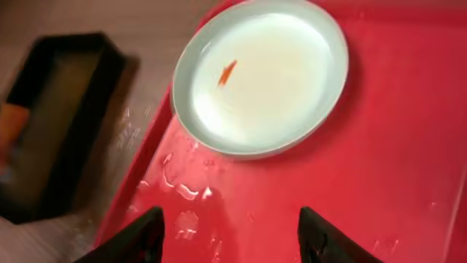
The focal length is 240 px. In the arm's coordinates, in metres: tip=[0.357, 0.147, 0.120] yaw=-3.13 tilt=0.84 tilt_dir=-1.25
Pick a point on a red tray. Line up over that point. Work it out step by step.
Red tray: at (375, 172)
Where the gripper would land: (279, 218)
Gap right in the picture ≈ 0.081 m
Gap up in the picture ≈ 0.036 m
Picture right, in the arm's axes = (cos(yaw), sin(yaw)) = (cos(-3.13), sin(-3.13)) = (-1.000, -0.012)
Picture up, in the arm's axes = (-sin(yaw), cos(yaw)) = (0.012, -1.000)
Move = gap right * picture right + gap up * picture up = 0.081 * (-1.000, -0.012) + 0.036 * (0.012, -1.000) = (-0.081, -0.037) m
Target = tip + move = (0.357, 0.147) + (-0.081, -0.037) = (0.276, 0.110) m
Distance to move = sqrt((-0.081)^2 + (-0.037)^2) = 0.089 m
Lined up already (within 0.02 m)? 0.089 >= 0.02, so no
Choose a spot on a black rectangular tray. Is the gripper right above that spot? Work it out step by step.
Black rectangular tray: at (52, 204)
Where the gripper would land: (279, 218)
Gap right in the picture ≈ -0.269 m
Gap up in the picture ≈ 0.014 m
Picture right, in the arm's axes = (cos(yaw), sin(yaw)) = (cos(-3.13), sin(-3.13)) = (-1.000, -0.012)
Picture up, in the arm's axes = (-sin(yaw), cos(yaw)) = (0.012, -1.000)
Move = gap right * picture right + gap up * picture up = -0.269 * (-1.000, -0.012) + 0.014 * (0.012, -1.000) = (0.269, -0.011) m
Target = tip + move = (0.357, 0.147) + (0.269, -0.011) = (0.626, 0.136) m
Distance to move = sqrt(0.269^2 + (-0.011)^2) = 0.269 m
Lined up (within 0.02 m)? 0.269 >= 0.02, so no
